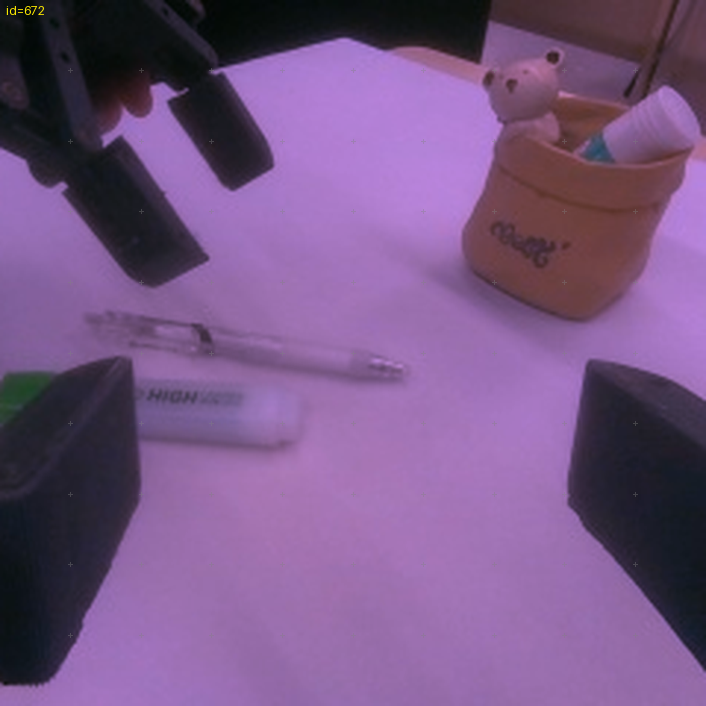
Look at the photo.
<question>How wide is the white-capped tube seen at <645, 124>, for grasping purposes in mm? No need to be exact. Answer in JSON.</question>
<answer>{"result_mm": 21}</answer>
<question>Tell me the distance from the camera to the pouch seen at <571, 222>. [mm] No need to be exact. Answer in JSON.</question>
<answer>{"result_mm": 266}</answer>
